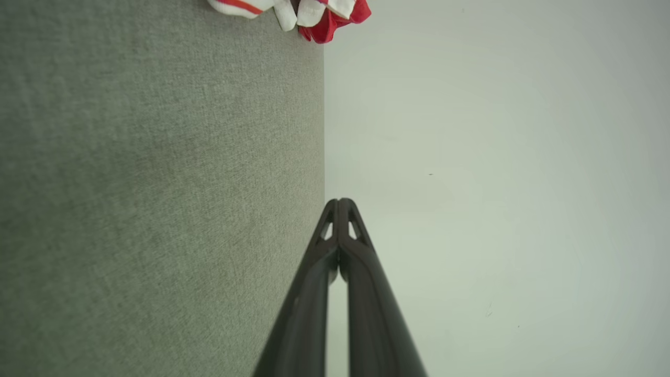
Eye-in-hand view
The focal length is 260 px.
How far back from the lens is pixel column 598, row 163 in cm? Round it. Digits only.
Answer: 43
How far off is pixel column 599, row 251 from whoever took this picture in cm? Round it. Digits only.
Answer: 46
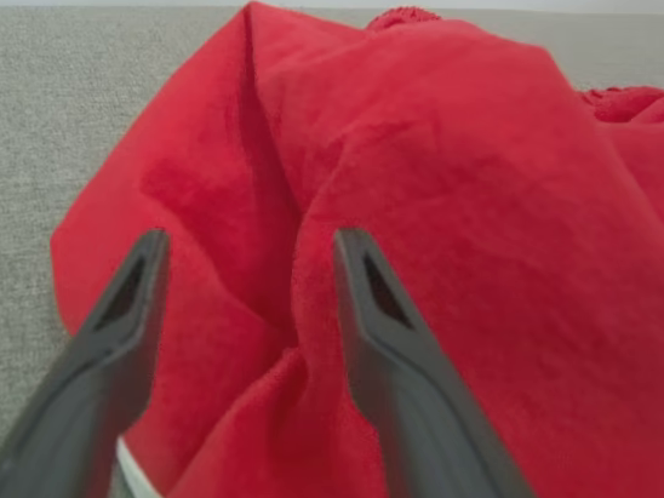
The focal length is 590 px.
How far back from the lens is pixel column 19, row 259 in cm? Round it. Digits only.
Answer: 15
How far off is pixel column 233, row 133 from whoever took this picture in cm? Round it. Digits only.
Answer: 14
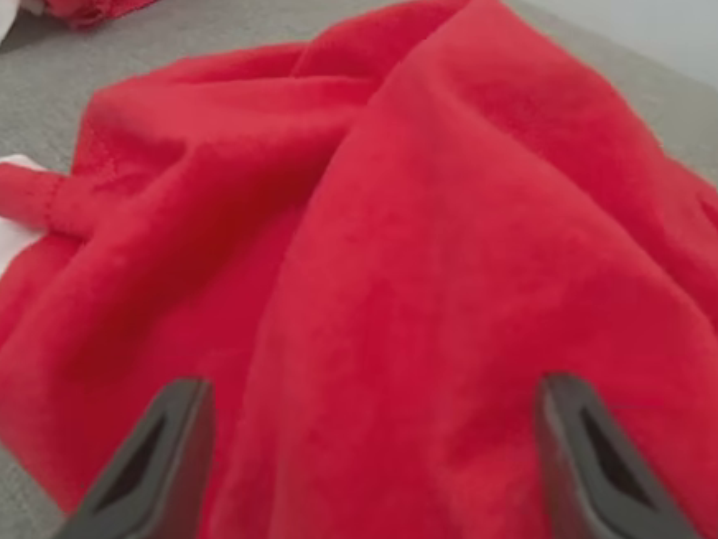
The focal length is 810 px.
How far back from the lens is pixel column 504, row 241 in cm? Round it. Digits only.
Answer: 12
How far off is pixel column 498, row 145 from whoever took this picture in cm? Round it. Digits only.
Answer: 13
